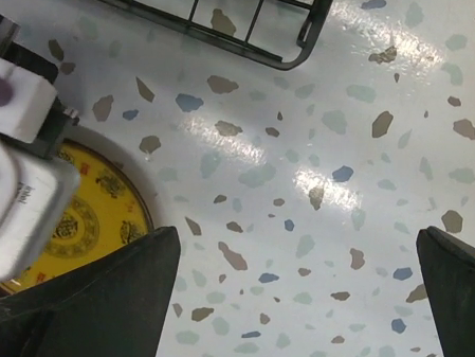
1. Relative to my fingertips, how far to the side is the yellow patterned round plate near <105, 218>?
My estimate is 14.5 centimeters left.
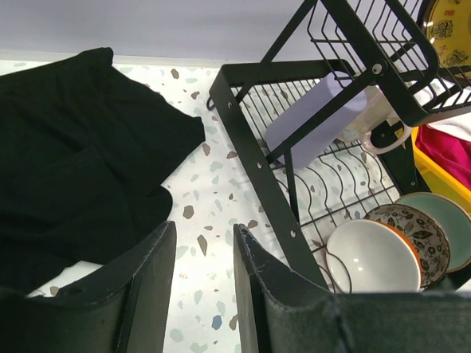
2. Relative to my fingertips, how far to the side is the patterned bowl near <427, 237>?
My estimate is 29.9 centimeters right.
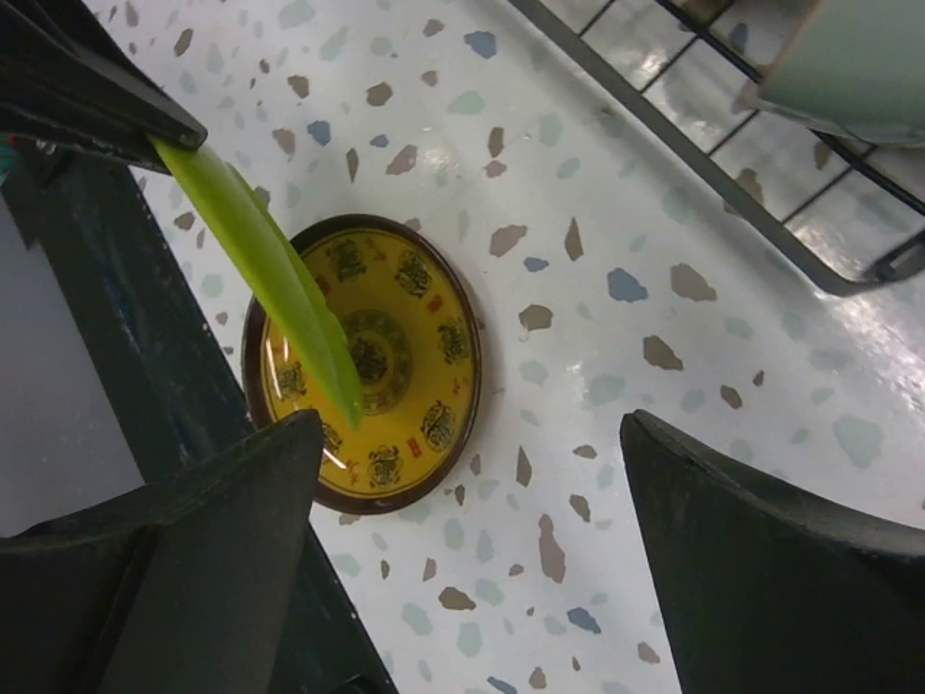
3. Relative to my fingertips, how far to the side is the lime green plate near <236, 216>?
My estimate is 6.8 centimeters left.
